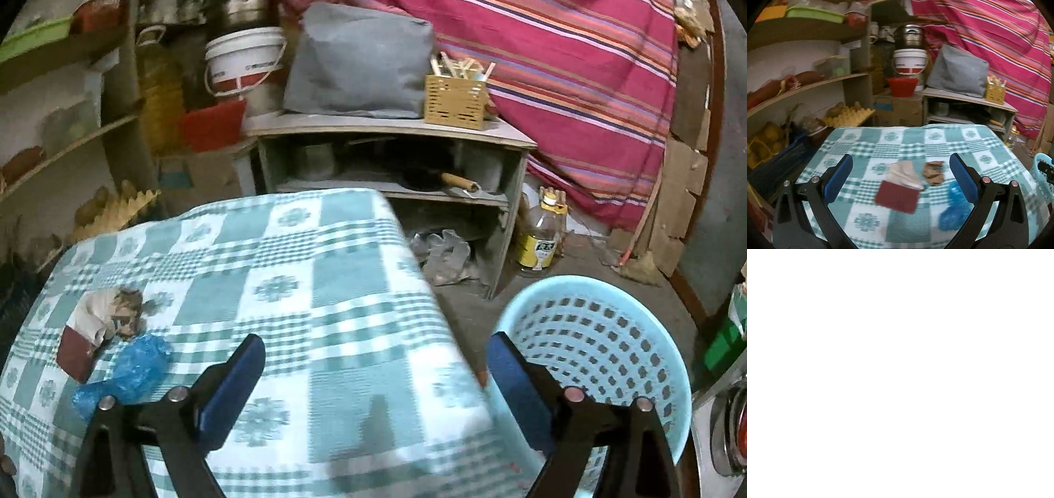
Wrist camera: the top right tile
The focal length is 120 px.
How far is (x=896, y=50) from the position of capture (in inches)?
34.99

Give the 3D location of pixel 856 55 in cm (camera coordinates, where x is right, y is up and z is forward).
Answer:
(-30.6, 45.7, 68.6)

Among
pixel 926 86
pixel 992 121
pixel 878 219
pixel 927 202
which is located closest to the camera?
pixel 878 219

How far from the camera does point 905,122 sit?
0.80 meters

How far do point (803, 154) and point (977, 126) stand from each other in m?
0.78

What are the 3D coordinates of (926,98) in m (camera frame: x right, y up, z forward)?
(0.183, 0.166, 0.821)

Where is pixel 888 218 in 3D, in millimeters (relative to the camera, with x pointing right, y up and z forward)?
(-24, -186, 170)

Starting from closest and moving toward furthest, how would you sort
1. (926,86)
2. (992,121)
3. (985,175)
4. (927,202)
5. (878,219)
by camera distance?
(878,219) < (927,202) < (985,175) < (992,121) < (926,86)

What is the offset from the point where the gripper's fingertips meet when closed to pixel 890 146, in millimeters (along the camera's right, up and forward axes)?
(-33, -46, 254)

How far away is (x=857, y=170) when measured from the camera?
28.5cm

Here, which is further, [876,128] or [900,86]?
[900,86]

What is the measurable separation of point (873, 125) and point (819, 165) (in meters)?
0.61

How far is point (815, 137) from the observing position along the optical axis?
45.0 cm

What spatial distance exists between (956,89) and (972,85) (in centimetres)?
13.6

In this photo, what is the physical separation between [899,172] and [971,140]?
0.32 meters

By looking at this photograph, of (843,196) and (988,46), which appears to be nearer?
(843,196)

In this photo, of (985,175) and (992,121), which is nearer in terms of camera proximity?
(985,175)

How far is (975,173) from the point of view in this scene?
0.233ft

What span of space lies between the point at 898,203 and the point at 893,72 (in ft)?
3.31

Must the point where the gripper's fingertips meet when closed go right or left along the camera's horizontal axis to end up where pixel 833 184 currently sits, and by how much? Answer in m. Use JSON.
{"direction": "left", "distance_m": 0.048}

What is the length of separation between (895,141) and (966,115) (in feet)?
2.60

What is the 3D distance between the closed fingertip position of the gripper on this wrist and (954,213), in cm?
15.6

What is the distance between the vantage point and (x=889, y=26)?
0.96m

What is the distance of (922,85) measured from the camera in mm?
1013

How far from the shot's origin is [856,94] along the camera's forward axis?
823 millimetres

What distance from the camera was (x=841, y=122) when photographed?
64.9 cm

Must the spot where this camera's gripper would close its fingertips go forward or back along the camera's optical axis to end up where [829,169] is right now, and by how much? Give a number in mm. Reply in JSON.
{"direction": "back", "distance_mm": 54}
